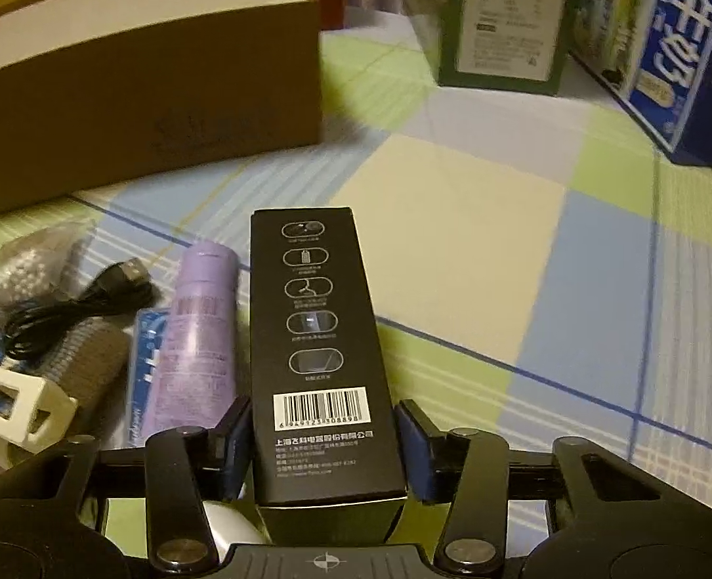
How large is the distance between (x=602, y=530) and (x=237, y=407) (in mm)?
105

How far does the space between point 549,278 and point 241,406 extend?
0.698 feet

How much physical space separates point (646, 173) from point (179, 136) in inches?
14.77

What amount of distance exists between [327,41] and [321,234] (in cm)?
41.1

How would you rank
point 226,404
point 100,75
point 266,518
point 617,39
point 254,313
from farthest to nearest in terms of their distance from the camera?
point 617,39 → point 100,75 → point 226,404 → point 254,313 → point 266,518

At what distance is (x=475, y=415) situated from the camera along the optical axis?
0.23 meters

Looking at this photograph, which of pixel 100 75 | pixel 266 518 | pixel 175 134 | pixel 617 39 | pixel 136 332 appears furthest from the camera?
pixel 617 39

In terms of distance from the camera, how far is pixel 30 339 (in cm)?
20.8

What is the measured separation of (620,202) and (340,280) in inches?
10.92

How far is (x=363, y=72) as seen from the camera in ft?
1.46

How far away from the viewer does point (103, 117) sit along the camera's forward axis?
287mm

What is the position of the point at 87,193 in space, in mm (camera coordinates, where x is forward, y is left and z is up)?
(327, 202, 73)

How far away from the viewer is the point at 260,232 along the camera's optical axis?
17.9 cm

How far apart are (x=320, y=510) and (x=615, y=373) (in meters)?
0.19

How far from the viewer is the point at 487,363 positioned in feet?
0.80

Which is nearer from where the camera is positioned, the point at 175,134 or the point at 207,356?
the point at 207,356

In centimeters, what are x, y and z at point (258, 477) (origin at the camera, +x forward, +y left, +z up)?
(12.3, 2.6, -5.1)

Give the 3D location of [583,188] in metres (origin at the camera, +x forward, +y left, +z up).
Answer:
(0.340, -0.173, 0.076)

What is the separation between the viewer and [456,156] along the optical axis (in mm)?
358

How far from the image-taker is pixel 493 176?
1.126ft

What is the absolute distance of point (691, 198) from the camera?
1.127ft

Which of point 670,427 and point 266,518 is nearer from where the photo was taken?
point 266,518

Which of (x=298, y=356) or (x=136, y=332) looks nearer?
(x=298, y=356)
